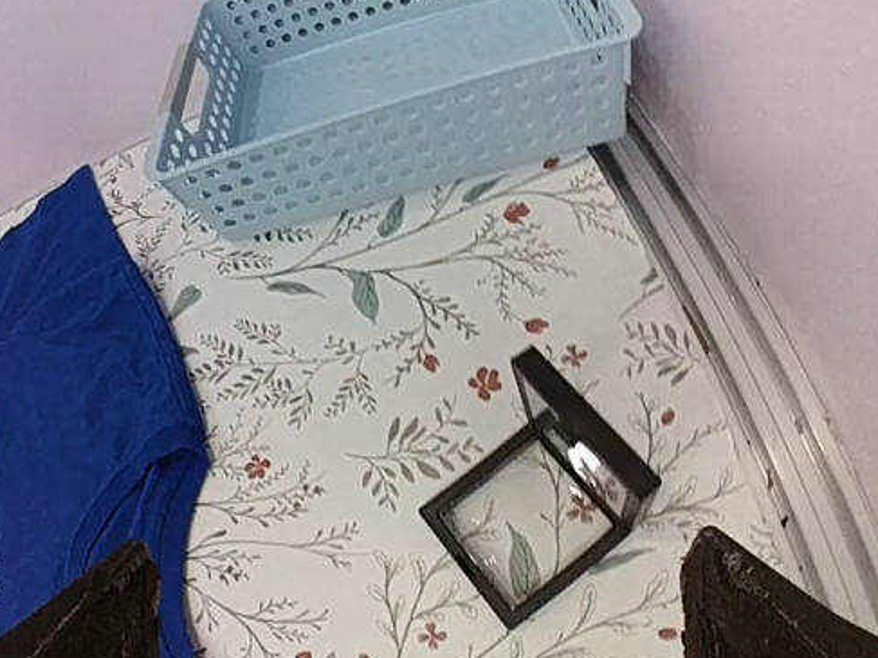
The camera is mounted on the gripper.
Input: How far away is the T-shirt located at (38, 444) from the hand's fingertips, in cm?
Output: 37.0 centimetres
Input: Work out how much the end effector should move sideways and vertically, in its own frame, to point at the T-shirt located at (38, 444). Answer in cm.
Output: left: 25.3 centimetres, down: 17.4 centimetres
